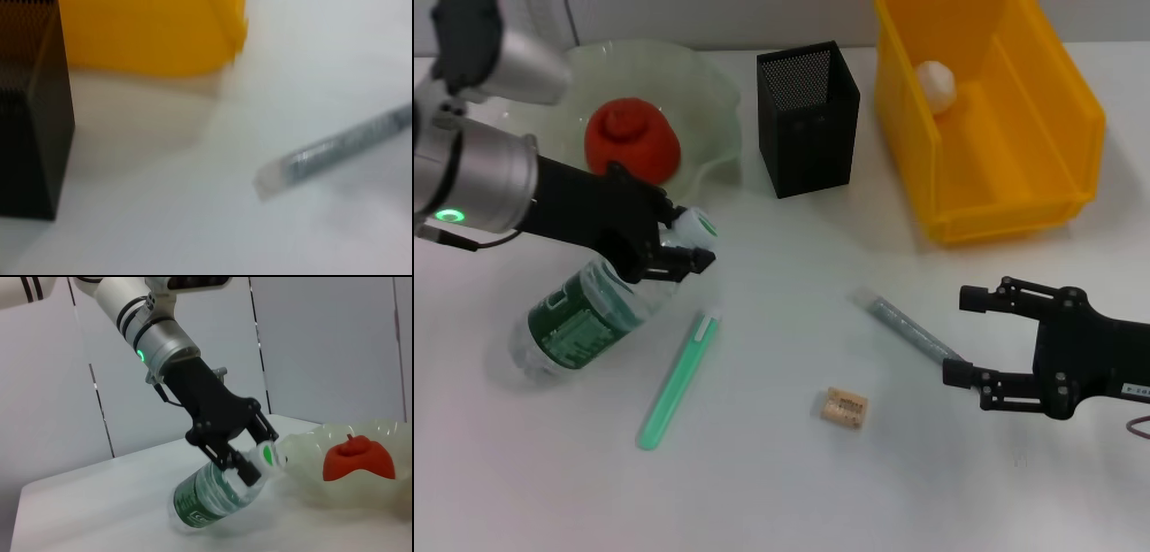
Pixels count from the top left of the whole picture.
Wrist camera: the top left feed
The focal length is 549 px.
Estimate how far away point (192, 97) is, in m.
0.389
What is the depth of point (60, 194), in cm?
33.4
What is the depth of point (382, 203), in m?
0.329
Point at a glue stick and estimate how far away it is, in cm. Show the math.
Location: (342, 148)
Endpoints: (335, 135), (346, 160)
Span in pixels = sqrt((346 - 335)^2 + (160 - 135)^2) = 27 px
Actual span ≈ 1.6 cm
Depth = focal length * actual span / span in pixels = 549 * 1.6 / 27 = 32.5 cm
